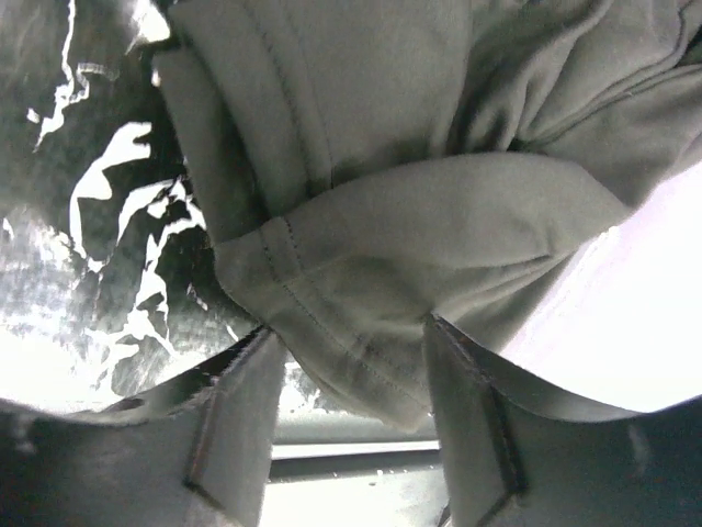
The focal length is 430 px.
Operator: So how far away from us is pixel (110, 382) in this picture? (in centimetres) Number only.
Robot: 13.0
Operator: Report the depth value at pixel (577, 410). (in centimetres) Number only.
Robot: 6.8
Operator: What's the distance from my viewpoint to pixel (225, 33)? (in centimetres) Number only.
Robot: 8.8
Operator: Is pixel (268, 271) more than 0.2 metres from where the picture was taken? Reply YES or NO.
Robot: NO.
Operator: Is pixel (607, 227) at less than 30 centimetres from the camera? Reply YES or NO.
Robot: YES.
